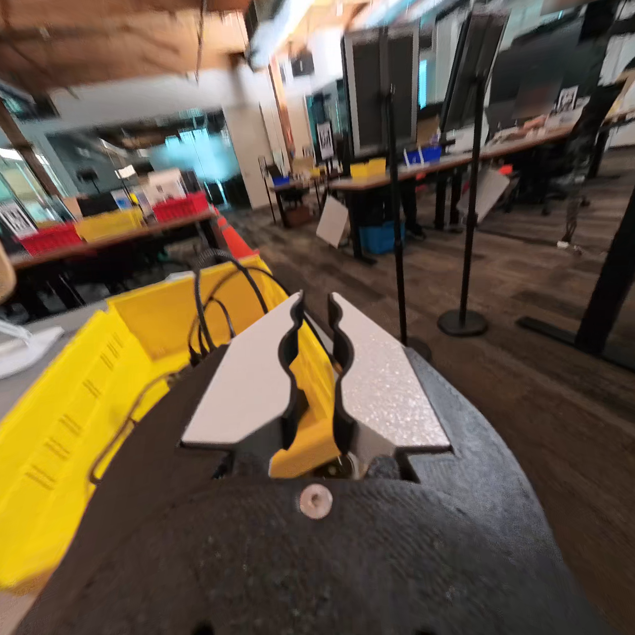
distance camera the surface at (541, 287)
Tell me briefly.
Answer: Depth: 162 cm.
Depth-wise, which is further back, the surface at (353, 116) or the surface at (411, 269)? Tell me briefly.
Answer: The surface at (411, 269) is further away.
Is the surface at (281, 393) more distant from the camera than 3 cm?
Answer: Yes.
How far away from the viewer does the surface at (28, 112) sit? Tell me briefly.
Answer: It's 478 cm away.
